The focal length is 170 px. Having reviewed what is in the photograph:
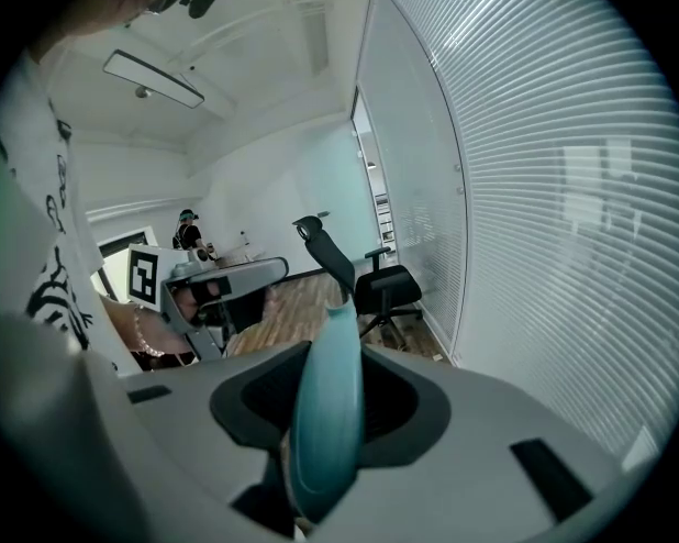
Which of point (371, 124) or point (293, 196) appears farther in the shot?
point (293, 196)

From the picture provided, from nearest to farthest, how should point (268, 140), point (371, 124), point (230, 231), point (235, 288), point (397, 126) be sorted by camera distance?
point (235, 288) < point (397, 126) < point (371, 124) < point (268, 140) < point (230, 231)

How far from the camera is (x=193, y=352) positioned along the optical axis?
153mm

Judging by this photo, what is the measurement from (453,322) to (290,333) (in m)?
1.584

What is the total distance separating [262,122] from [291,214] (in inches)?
67.18

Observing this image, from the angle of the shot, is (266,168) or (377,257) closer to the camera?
(377,257)

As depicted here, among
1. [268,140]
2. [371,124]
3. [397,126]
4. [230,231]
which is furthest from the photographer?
[230,231]

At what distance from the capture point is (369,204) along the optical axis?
2.557 meters

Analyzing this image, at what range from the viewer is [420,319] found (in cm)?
147.0

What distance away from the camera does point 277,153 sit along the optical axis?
2217mm

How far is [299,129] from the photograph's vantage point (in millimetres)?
2063

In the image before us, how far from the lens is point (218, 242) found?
9.143 feet

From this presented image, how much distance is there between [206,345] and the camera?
0.158 meters

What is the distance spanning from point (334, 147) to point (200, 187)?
262.4 centimetres

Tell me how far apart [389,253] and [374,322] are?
74.21 inches

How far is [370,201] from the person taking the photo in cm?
253.6

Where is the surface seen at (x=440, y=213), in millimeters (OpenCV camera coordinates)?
(577, -325, 828)

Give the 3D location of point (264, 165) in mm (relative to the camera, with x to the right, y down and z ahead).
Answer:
(-1250, -1755, 2291)

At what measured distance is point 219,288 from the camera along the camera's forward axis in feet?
0.467

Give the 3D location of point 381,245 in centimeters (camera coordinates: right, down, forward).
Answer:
(74.6, -45.3, 283.0)

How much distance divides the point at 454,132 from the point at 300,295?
2.551 meters

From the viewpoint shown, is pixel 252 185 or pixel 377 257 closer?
pixel 377 257

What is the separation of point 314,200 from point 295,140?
1.056 meters
